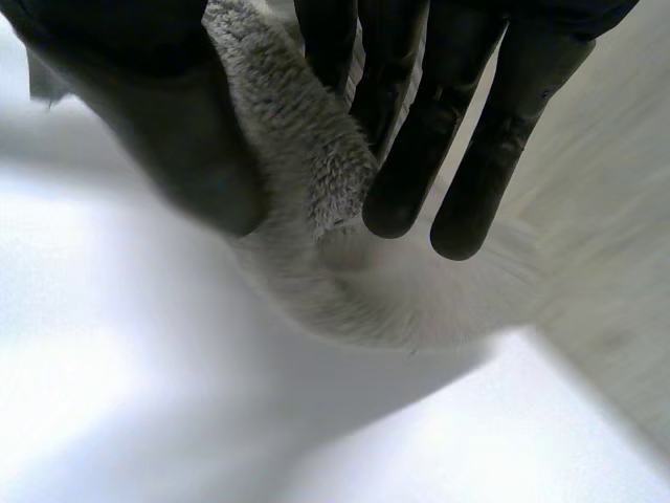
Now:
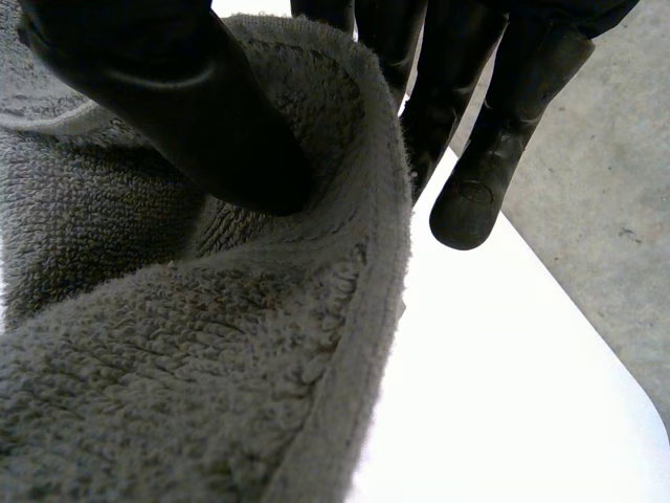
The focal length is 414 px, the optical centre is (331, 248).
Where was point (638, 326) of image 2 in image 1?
out of view
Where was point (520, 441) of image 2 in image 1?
out of view
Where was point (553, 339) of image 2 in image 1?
out of view
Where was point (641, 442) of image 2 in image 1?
out of view
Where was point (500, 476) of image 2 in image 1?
out of view
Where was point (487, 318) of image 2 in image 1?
out of view
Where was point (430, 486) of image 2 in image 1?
out of view
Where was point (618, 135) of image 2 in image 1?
out of view
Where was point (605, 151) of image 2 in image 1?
out of view
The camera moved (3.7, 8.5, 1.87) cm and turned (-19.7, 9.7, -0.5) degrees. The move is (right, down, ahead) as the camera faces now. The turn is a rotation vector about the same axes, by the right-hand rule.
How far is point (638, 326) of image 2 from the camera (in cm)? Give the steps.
Same point in image 1: out of view, so can't triangulate
Depth by eye ~ 54.4 cm
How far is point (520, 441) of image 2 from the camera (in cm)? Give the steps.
Same point in image 1: out of view, so can't triangulate
Depth by eye ~ 33.9 cm
